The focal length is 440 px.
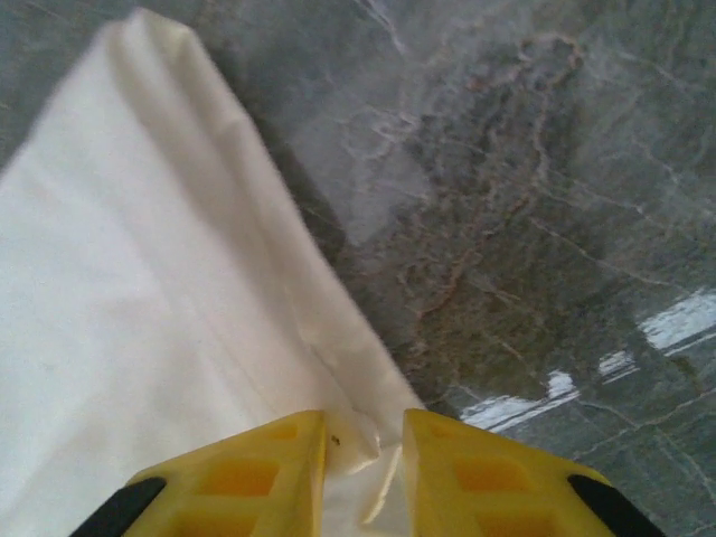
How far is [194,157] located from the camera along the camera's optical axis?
0.315 ft

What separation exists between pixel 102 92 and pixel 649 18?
108mm

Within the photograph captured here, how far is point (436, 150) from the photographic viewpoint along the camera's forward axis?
87mm

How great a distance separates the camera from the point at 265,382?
10.5cm

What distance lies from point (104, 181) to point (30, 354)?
0.066 meters

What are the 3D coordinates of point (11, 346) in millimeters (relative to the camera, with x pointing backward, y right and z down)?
(-130, -106, 24)

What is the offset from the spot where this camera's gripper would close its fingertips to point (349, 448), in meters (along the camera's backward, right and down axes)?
(-0.010, -0.003, 0.008)

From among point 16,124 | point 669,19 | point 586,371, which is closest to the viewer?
point 669,19

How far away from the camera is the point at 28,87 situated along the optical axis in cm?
10.9

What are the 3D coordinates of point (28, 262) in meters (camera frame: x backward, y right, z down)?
(-0.119, -0.092, -0.001)

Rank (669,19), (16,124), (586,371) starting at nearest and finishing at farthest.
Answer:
(669,19) < (586,371) < (16,124)

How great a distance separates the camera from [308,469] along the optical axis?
2.70 inches

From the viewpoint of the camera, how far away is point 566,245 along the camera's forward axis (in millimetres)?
86

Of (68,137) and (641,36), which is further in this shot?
(68,137)

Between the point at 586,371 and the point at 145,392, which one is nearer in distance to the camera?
the point at 586,371

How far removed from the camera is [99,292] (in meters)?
0.116

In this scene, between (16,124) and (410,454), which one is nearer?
(410,454)

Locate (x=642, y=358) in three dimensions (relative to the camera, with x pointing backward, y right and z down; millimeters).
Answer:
(-89, 57, 19)

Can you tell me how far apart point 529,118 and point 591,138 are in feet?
0.038

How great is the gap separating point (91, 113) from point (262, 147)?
0.134ft

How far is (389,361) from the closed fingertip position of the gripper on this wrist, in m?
0.017

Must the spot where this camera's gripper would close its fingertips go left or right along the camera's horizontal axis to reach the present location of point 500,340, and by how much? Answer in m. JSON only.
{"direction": "right", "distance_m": 0.030}

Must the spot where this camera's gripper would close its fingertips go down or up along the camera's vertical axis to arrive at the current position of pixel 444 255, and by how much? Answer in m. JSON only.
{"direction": "up", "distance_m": 0.037}

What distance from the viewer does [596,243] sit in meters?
0.084

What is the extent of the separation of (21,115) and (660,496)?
7.10 inches

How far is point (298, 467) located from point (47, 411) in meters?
0.110

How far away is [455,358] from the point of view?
0.101 m
